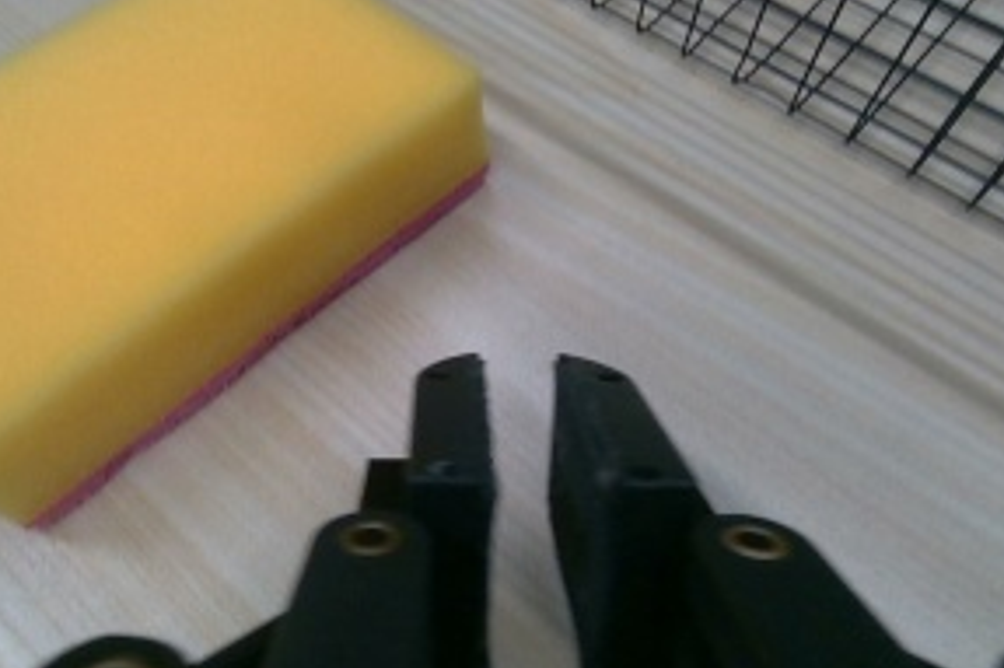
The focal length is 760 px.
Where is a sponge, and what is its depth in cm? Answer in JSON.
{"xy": [120, 218], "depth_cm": 12.2}
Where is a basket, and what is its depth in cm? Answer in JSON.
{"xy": [921, 82], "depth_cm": 16.5}
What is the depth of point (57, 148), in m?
0.13
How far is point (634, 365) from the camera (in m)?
0.14
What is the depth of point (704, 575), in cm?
6.5
